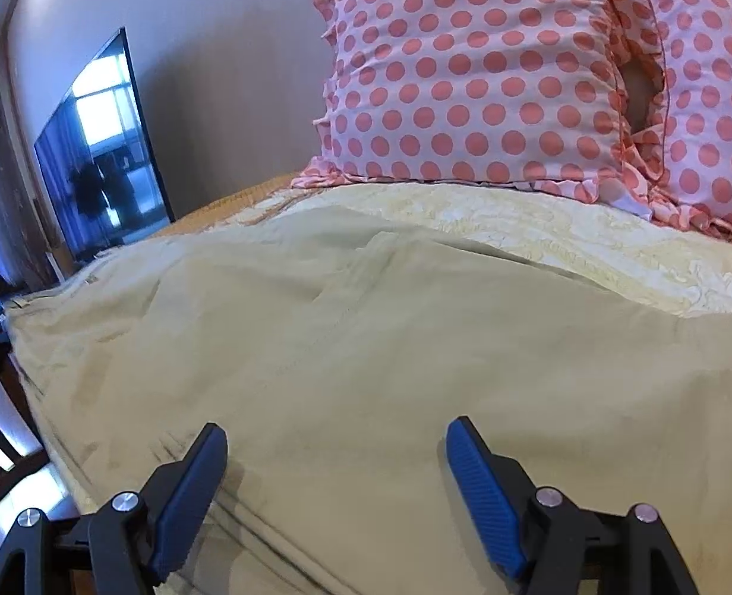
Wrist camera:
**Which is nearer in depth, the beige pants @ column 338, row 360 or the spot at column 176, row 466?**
I'd say the spot at column 176, row 466.

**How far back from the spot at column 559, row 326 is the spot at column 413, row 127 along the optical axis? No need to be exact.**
I'd say 27 centimetres.

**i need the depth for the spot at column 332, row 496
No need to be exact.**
Around 11 centimetres.

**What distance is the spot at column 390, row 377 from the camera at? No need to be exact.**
The camera is 15 centimetres from the spot at column 390, row 377.

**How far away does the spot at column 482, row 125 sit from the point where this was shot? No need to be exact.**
I'd say 39 centimetres.

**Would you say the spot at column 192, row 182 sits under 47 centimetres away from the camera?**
No

